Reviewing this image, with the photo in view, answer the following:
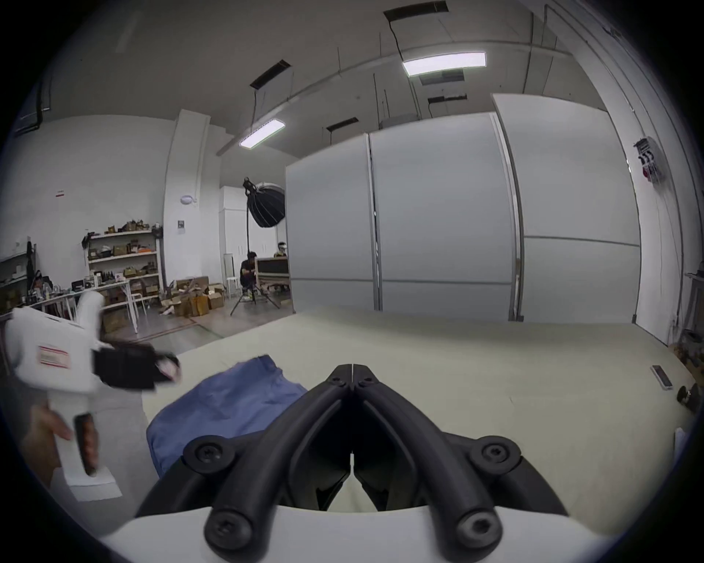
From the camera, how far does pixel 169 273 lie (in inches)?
148.77

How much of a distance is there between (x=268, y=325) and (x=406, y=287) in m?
0.978

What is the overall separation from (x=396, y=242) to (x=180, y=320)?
3.612 metres

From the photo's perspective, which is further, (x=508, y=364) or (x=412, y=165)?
(x=412, y=165)

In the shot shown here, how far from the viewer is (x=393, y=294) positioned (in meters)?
1.556

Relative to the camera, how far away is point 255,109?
13.696 feet

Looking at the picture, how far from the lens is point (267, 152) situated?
6.757m

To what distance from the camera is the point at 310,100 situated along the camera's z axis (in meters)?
4.482

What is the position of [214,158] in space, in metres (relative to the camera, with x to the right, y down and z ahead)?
(-4.154, -3.739, 4.702)

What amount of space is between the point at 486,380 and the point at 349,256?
1.387 metres

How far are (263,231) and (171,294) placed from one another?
372.5 cm

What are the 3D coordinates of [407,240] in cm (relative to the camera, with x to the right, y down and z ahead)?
(39.6, -29.7, 144.7)

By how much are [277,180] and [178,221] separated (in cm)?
439.8

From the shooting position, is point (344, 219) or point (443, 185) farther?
point (344, 219)

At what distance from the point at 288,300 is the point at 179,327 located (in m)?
2.058

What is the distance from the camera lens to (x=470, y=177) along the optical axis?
1.143 m

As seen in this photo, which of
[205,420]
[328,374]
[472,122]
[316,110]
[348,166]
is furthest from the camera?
[316,110]

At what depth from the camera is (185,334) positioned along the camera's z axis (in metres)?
2.170

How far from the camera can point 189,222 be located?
414.6 centimetres

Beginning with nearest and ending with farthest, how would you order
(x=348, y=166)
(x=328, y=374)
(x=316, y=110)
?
(x=328, y=374) → (x=348, y=166) → (x=316, y=110)

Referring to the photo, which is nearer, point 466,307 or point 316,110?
point 466,307

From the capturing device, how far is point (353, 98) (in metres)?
4.593

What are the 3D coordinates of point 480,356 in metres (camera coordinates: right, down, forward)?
(0.423, 0.245, 0.579)
